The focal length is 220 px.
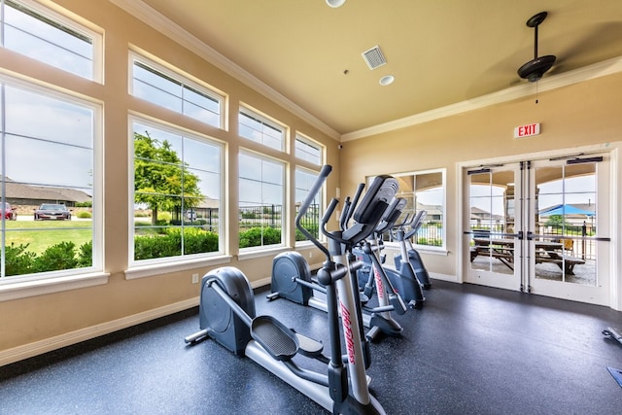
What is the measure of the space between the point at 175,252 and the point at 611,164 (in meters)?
6.11

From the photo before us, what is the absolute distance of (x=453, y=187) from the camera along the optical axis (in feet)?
13.9

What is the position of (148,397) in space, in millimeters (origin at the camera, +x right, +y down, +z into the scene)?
(-1093, 1272, 1483)

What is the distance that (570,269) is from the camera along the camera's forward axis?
339 centimetres

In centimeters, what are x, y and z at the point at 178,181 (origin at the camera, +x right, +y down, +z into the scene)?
(-176, -35, 293)

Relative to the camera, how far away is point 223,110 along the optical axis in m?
3.35

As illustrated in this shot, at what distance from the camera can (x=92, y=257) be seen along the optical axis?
7.41 feet

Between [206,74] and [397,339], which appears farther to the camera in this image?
[206,74]

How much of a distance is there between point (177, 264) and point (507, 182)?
5.36 metres

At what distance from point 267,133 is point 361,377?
151 inches

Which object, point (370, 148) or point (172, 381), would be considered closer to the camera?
point (172, 381)

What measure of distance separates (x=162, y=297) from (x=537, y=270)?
5551mm

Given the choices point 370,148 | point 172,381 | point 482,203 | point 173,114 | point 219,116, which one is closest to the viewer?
point 172,381

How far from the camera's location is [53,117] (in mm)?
2102

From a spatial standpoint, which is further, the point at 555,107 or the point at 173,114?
the point at 555,107

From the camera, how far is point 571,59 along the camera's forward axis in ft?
9.80

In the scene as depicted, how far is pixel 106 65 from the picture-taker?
2.27 m

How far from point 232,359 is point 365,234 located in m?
1.60

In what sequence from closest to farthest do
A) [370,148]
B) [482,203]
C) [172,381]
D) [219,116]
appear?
[172,381] → [219,116] → [482,203] → [370,148]

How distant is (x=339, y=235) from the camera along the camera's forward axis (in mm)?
1347

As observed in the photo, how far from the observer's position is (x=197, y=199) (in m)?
3.12

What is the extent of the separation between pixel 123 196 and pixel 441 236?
16.6 feet

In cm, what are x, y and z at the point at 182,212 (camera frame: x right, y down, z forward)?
(-172, 6, 295)
